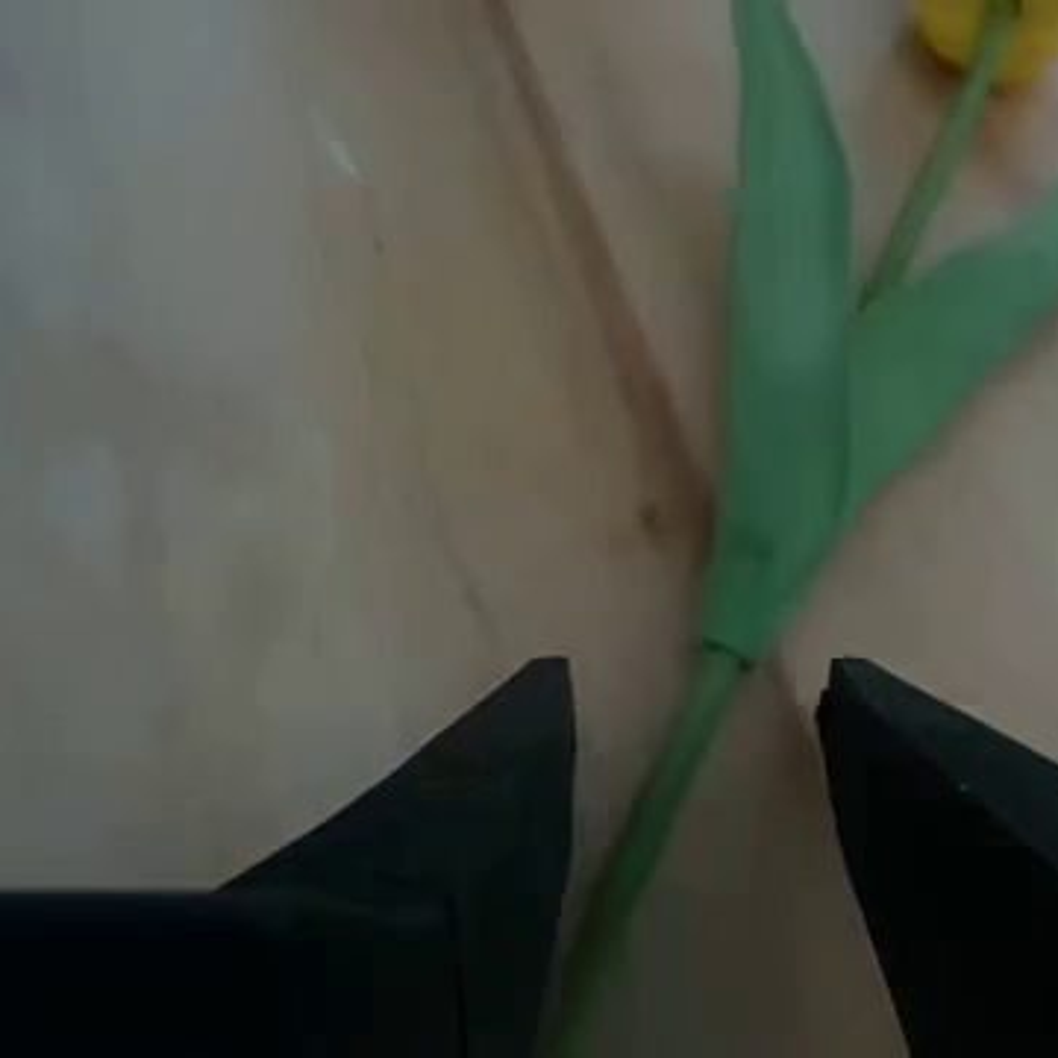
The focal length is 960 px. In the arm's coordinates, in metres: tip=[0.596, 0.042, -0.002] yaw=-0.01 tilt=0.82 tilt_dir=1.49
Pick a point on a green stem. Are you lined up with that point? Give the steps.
Green stem: pixel (686, 736)
Going straight down, the gripper lands at: (708, 698)
Offset right in the picture ≈ -0.002 m
Offset up in the picture ≈ -0.004 m
Picture right, in the arm's axes = (cos(yaw), sin(yaw)) = (cos(-0.01), sin(-0.01)) = (1.000, -0.010)
Picture up, in the arm's axes = (-sin(yaw), cos(yaw)) = (0.010, 1.000)
Move = offset right × picture right + offset up × picture up = -0.002 × (1.000, -0.010) + (-0.004) × (0.010, 1.000) = (-0.002, -0.004) m
New position = tip + move = (0.596, 0.042) + (-0.002, -0.004) = (0.594, 0.038) m
Length of the move = √((-0.002)² + (-0.004)²) = 0.004 m
Lined up (within 0.02 m)? 0.004 < 0.02, so yes
